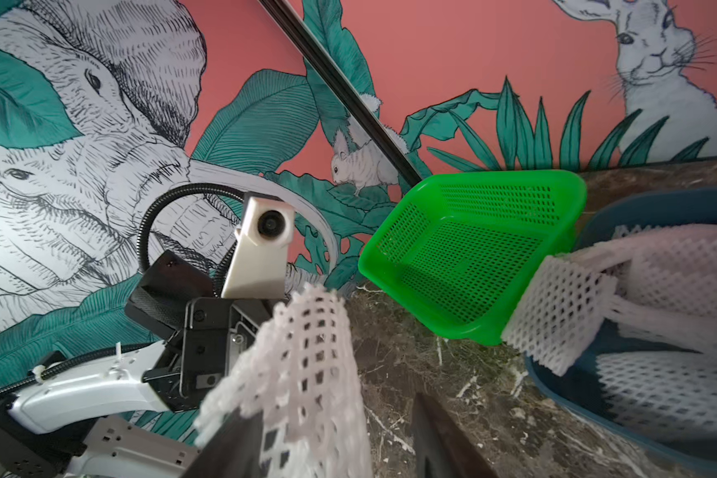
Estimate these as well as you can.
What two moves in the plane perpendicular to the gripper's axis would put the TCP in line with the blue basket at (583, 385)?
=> 26.3 centimetres to the right; 15.9 centimetres down
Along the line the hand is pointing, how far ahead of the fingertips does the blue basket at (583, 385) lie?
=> ~14.4 centimetres
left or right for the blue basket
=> Right
